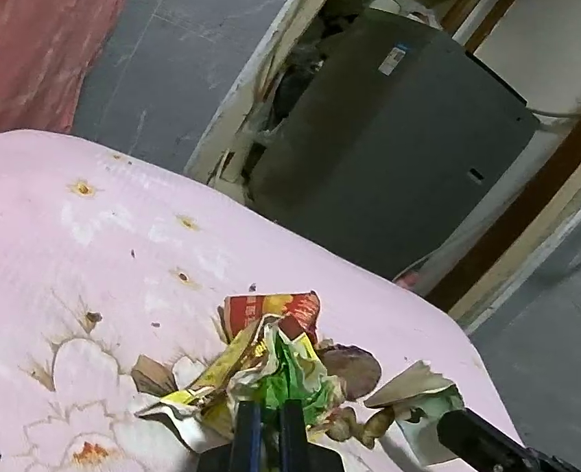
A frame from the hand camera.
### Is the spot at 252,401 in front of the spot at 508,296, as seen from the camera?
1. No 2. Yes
2

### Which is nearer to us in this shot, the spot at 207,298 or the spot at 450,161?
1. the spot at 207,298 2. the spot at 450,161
1

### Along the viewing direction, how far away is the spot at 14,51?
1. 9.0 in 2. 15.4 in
1

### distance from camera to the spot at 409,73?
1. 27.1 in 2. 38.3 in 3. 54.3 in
2

